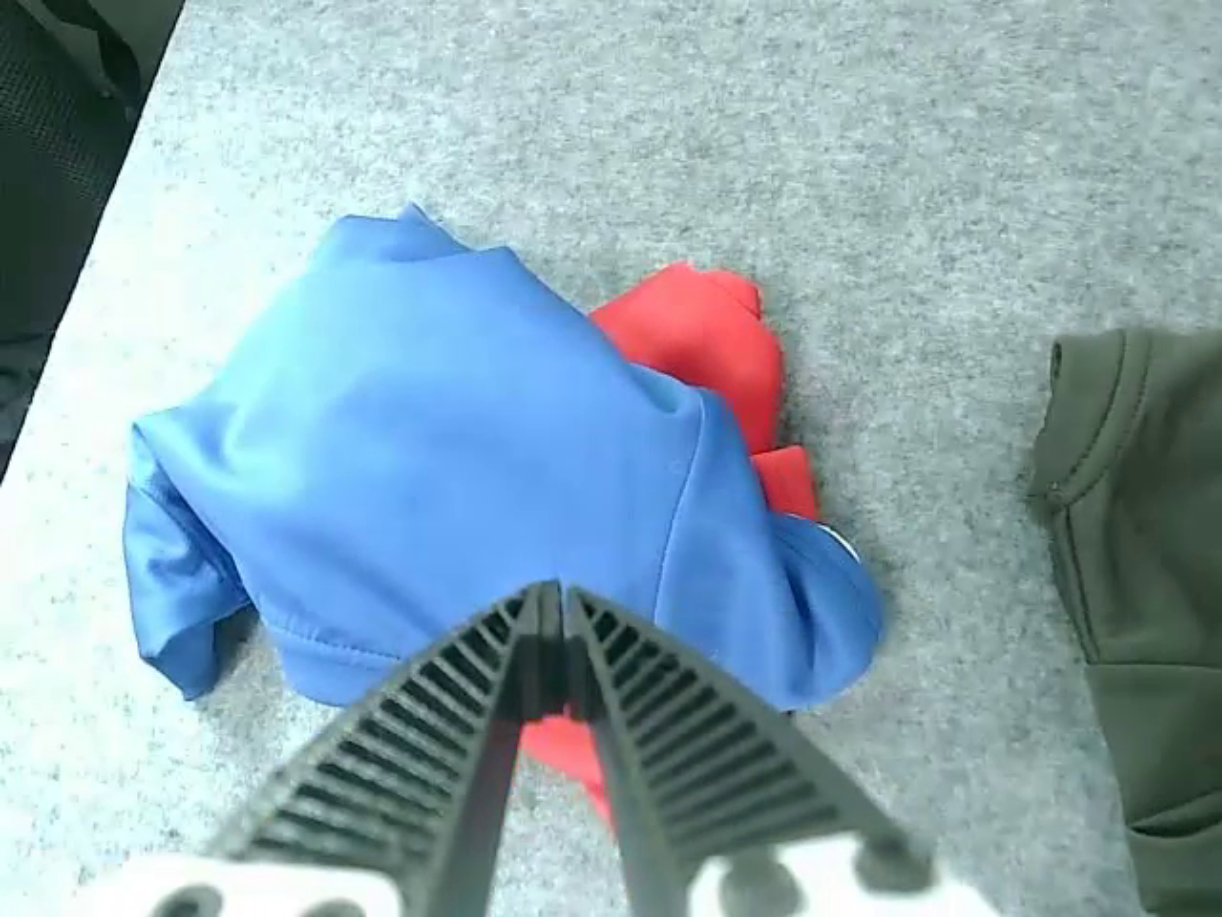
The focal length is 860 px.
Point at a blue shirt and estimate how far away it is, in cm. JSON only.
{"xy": [440, 440], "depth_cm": 26.8}
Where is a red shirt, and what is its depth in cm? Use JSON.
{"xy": [695, 344], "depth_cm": 30.2}
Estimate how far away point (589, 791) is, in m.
0.298
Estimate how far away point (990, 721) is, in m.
0.282
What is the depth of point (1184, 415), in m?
0.267
